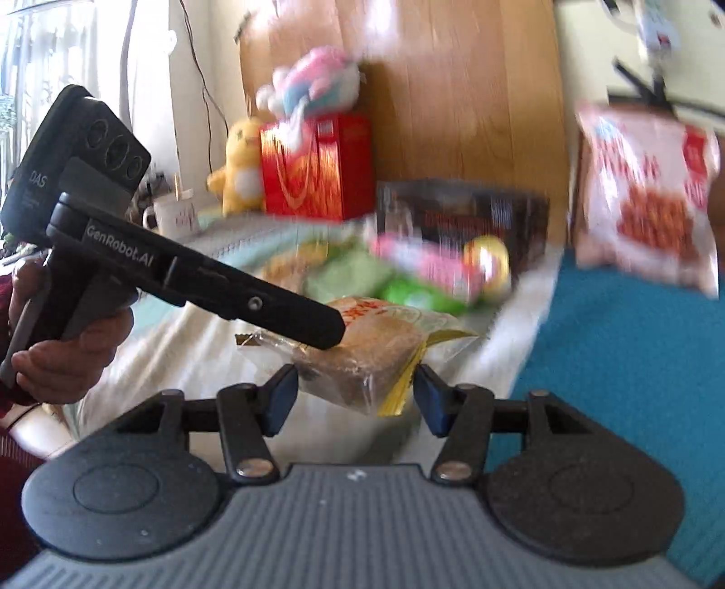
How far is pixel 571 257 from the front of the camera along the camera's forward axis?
0.353 metres

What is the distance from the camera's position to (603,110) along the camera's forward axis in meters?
0.302

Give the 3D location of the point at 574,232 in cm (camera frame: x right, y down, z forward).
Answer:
(31.6, -8.7, 40.9)

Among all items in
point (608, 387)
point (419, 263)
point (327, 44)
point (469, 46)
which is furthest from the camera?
point (327, 44)

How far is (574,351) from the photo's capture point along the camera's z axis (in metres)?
0.197

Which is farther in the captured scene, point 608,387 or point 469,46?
point 469,46

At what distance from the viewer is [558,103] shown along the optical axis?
0.354 meters

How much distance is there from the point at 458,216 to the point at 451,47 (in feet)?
1.018

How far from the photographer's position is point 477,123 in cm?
43.7

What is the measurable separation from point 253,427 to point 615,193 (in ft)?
1.363

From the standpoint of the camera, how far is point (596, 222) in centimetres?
31.0

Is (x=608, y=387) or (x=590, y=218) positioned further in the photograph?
(x=590, y=218)

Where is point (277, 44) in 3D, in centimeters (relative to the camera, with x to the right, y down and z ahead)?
(-17.0, -54.0, 57.4)

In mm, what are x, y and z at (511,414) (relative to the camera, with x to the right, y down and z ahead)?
(41, 32, 79)

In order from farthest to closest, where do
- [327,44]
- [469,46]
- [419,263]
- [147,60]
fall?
[147,60] → [327,44] → [469,46] → [419,263]

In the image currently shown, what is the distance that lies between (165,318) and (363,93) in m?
0.493

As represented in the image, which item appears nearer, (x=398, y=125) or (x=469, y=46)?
(x=469, y=46)

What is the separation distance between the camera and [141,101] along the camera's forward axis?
0.761m

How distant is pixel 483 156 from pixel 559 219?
0.150m

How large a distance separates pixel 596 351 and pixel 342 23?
0.644m

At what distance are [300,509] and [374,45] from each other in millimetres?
632

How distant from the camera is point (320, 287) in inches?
11.15

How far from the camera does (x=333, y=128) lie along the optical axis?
1.608ft
